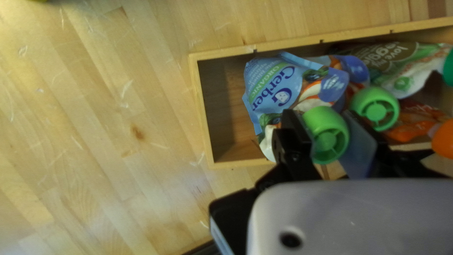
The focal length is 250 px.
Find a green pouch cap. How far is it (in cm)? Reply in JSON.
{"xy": [326, 134], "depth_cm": 14.0}
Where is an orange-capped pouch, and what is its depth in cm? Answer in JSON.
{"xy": [415, 123], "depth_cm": 21.5}
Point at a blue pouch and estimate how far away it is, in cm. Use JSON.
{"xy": [274, 87], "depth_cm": 19.0}
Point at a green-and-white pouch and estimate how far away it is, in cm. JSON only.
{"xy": [405, 70], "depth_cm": 20.7}
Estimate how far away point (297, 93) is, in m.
0.18
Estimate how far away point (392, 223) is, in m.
0.07
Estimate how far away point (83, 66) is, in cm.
27.7
